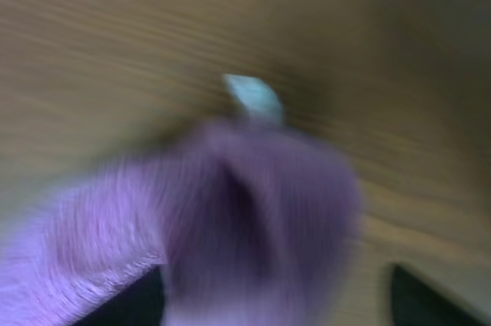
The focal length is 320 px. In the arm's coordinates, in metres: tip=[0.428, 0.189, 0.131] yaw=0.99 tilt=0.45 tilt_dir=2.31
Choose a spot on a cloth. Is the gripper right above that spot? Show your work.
Cloth: at (228, 209)
Going straight down, the gripper lands at: (250, 222)
Gap right in the image ~ -0.016 m
Gap up in the image ~ 0.010 m
Image right, in the arm's axes = (cos(yaw), sin(yaw)) = (cos(0.99), sin(0.99)) = (0.549, 0.836)
Image up, in the arm's axes = (-sin(yaw), cos(yaw)) = (-0.836, 0.549)
Move = gap right * image right + gap up * image up = -0.016 * (0.549, 0.836) + 0.010 * (-0.836, 0.549) = (-0.017, -0.008) m
Goal = tip + move = (0.428, 0.189) + (-0.017, -0.008) = (0.411, 0.181) m
Distance to move = sqrt((-0.017)**2 + (-0.008)**2) = 0.019 m
Lined up (within 0.02 m)? 0.019 < 0.02, so yes
